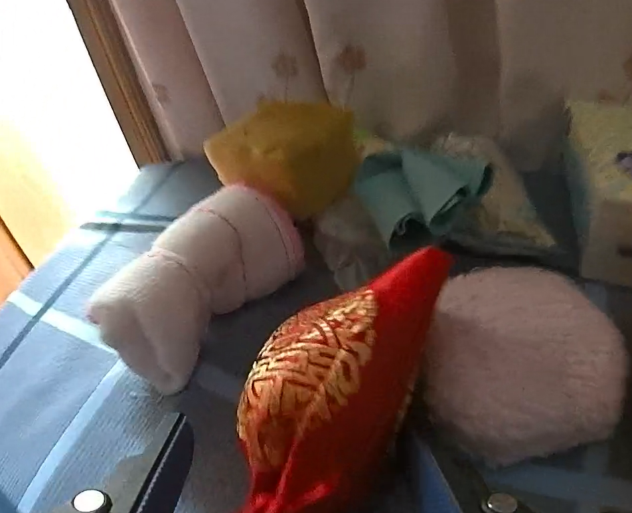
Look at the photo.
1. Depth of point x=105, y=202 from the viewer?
Looks like 33.9 cm.
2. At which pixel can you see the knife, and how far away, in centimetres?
I don't see any knife in this image.
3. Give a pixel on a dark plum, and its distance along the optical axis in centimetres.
There isn't a dark plum in this view.
